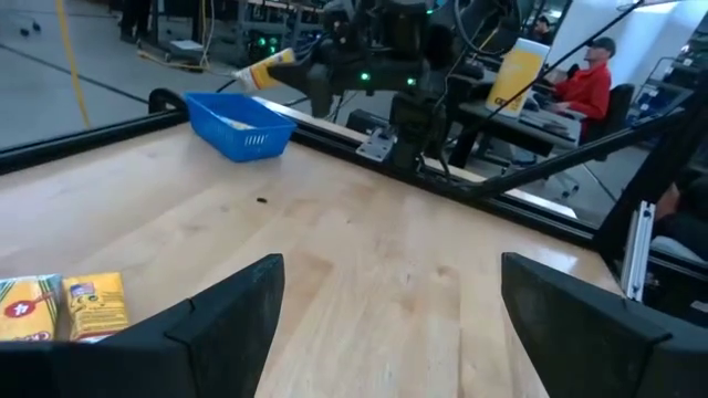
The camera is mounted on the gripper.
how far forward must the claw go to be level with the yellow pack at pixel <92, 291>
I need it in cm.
11.5 cm
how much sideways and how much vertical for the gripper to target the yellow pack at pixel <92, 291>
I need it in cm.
19.6 cm left / 8.8 cm down
